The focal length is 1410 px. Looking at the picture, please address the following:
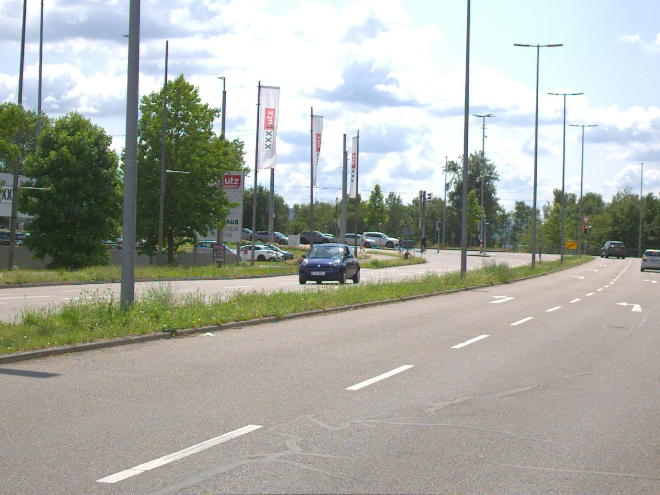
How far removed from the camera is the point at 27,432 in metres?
10.3

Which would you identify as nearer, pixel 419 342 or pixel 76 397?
pixel 76 397

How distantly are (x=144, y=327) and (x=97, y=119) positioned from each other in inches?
1787

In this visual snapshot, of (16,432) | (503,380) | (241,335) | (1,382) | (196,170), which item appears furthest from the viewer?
(196,170)

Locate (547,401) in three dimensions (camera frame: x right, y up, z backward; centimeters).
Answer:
(218, -154, -1421)

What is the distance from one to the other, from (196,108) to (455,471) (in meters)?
65.5

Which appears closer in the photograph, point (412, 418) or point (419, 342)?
point (412, 418)

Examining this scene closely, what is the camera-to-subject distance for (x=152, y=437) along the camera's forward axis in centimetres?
1057

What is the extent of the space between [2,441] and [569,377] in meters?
8.62

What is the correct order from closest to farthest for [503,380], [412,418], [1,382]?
1. [412,418]
2. [1,382]
3. [503,380]

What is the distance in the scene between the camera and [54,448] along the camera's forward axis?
9.76 meters

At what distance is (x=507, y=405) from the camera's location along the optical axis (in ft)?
44.9

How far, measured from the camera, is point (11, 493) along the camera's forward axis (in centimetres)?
814

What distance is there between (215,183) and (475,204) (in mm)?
27513

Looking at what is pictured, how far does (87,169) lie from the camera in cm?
6088

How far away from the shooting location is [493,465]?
400 inches

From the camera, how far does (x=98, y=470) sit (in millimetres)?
9122

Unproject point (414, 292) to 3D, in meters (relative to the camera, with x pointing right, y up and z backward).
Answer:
(2.07, -1.09, -34.55)

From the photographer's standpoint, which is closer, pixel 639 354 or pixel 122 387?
pixel 122 387

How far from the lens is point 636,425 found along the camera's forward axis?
498 inches

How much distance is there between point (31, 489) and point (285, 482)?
1.61 m

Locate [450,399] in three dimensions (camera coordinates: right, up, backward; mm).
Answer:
(1186, -1494, -13981)

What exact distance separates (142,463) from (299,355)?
820 centimetres
